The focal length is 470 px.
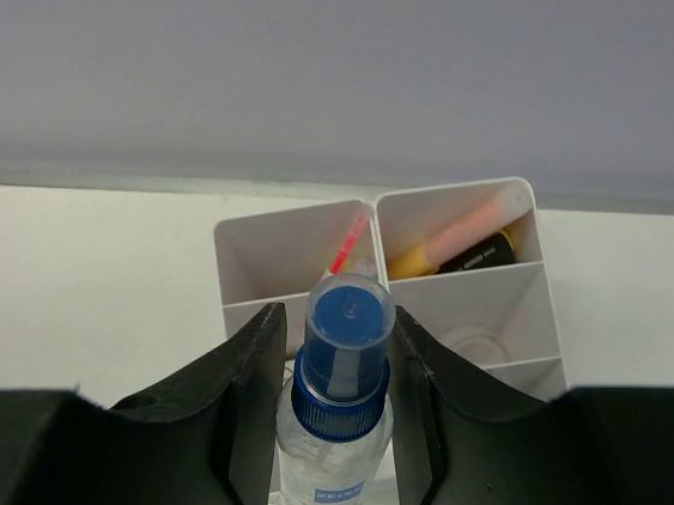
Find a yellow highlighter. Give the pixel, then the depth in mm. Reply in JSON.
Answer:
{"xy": [414, 257], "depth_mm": 308}

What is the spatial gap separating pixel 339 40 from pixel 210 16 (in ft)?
0.313

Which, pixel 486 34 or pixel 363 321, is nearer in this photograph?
pixel 363 321

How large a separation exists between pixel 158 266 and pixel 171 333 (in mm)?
69

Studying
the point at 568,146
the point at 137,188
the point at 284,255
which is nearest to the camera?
the point at 284,255

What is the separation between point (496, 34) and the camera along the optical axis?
32.5 cm

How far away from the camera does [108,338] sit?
38.5 cm

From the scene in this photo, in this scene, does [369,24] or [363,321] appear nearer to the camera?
[363,321]

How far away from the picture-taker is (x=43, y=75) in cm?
40.7

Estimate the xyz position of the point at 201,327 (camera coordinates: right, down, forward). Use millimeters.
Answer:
(-111, 61, 385)

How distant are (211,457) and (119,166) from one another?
0.497 m

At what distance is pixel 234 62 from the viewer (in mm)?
373

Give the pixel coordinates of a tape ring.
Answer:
[474,341]

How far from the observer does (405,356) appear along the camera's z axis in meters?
0.100

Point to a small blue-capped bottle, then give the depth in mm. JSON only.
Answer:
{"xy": [339, 419], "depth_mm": 116}

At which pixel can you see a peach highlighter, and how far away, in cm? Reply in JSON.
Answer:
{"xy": [474, 218], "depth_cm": 28.2}

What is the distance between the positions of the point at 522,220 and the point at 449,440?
247mm

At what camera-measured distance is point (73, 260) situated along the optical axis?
42.8 cm

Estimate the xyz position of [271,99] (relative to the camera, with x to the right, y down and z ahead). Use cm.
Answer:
(-5.7, -13.1, 40.4)

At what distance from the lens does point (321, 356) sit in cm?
11.1

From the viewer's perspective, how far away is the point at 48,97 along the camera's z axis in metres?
0.431

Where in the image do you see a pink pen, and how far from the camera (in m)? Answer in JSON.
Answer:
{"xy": [344, 251], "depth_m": 0.282}
